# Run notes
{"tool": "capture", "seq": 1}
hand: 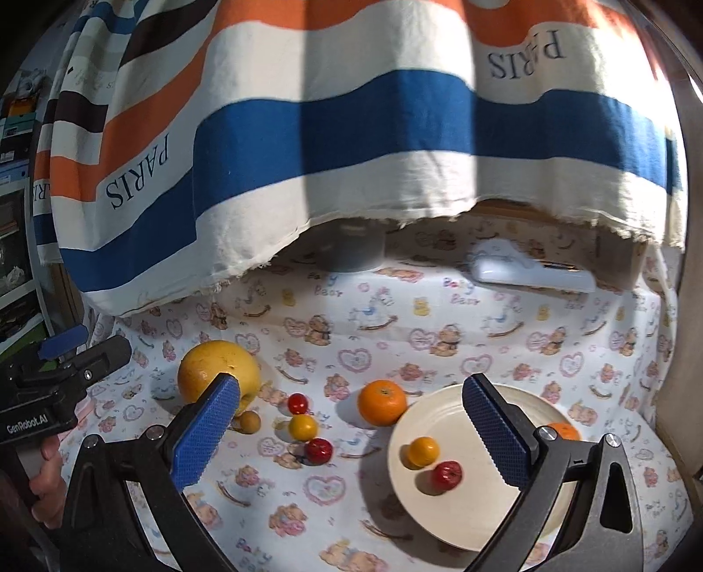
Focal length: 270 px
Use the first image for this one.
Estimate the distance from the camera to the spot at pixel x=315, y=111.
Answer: about 17.7 cm
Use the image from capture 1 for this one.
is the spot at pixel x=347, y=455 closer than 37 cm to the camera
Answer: yes
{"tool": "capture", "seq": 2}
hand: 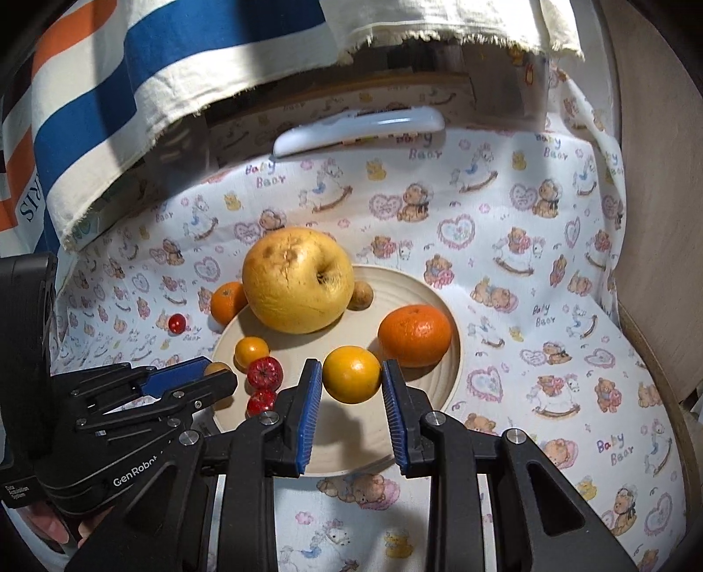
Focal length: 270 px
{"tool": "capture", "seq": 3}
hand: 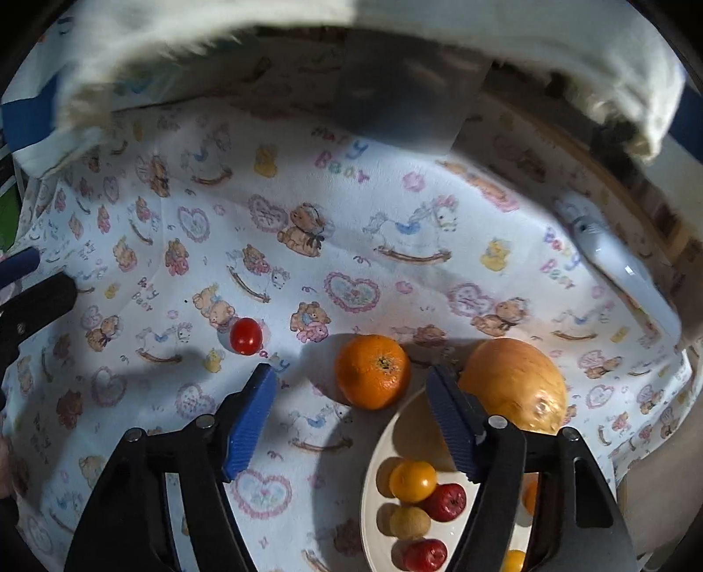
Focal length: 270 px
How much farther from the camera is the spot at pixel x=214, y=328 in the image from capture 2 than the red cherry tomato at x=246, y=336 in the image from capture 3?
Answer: 9.9 cm
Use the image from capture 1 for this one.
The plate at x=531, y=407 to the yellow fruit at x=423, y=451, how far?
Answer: about 14.4 cm
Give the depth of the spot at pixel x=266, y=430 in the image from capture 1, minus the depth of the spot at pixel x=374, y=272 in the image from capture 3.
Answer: 9.3 cm
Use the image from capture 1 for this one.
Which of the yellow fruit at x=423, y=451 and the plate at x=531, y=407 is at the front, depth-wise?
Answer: the yellow fruit
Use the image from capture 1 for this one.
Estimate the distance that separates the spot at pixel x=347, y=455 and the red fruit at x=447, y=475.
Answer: about 9.7 cm
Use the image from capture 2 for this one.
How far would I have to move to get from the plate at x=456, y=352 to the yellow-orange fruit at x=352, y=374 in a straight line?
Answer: about 8.4 cm
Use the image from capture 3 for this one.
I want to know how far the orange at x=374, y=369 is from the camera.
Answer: about 15.6 cm
